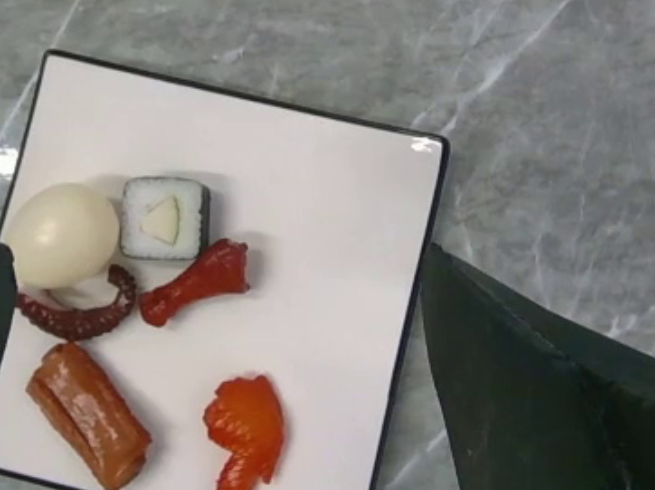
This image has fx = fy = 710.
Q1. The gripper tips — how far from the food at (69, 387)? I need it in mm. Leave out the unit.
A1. 230

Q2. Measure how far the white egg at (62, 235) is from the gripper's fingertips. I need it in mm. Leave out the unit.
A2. 203

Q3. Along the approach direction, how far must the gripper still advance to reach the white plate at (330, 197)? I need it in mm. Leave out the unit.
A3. 143

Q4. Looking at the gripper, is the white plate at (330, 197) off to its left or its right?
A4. right

